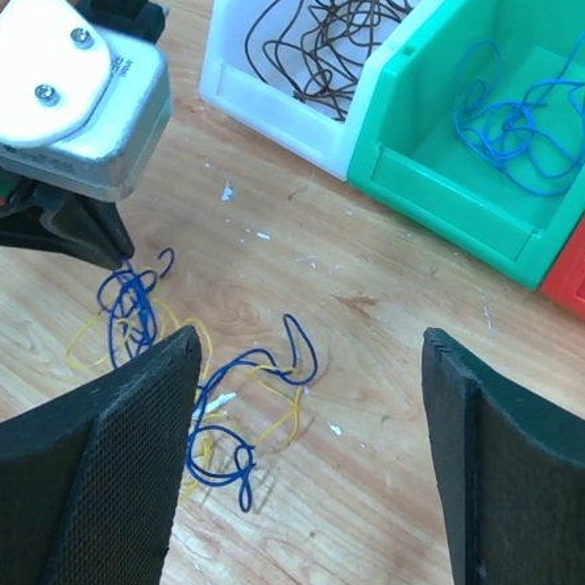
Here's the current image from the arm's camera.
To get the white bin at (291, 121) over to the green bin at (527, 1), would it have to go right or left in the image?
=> Right
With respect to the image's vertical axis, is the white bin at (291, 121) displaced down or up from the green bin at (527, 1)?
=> Down
